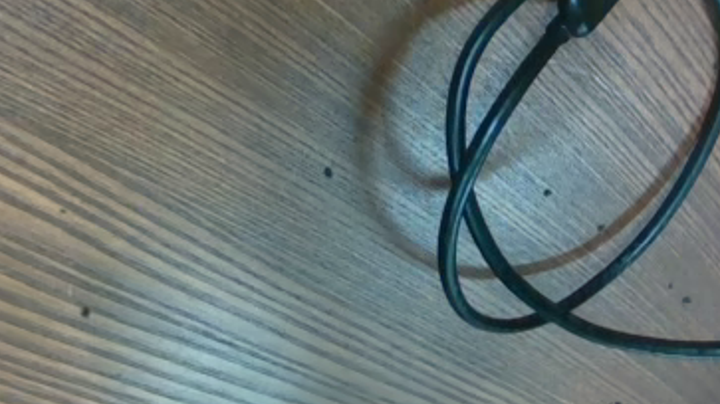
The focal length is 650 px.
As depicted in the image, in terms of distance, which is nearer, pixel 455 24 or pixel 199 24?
pixel 199 24

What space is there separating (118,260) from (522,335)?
0.579 ft

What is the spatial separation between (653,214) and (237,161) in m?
0.176

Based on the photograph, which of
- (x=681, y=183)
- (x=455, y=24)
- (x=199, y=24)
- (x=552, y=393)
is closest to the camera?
(x=199, y=24)

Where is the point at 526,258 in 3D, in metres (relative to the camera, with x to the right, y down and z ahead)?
(0.064, 0.022, 0.260)

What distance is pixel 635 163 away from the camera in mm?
254

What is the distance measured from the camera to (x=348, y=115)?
198 mm

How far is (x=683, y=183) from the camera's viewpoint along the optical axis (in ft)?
0.872

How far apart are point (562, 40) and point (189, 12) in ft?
0.377

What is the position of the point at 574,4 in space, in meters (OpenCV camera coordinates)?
(0.062, -0.058, 0.199)

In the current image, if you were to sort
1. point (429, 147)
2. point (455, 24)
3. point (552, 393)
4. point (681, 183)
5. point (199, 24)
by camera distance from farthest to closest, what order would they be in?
point (552, 393) → point (681, 183) → point (429, 147) → point (455, 24) → point (199, 24)

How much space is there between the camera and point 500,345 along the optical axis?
0.932 feet

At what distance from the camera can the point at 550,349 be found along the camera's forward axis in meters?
0.298

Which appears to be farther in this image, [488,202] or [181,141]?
[488,202]

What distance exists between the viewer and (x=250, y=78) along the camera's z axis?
0.593 feet

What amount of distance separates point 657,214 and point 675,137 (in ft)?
0.114

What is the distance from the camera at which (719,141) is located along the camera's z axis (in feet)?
0.867

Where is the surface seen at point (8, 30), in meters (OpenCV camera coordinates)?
(-0.087, -0.042, 0.151)

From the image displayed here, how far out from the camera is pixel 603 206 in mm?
261

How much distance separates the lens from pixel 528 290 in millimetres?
262

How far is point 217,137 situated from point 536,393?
0.209m

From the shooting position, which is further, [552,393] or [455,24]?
[552,393]

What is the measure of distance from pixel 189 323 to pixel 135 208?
2.01 inches
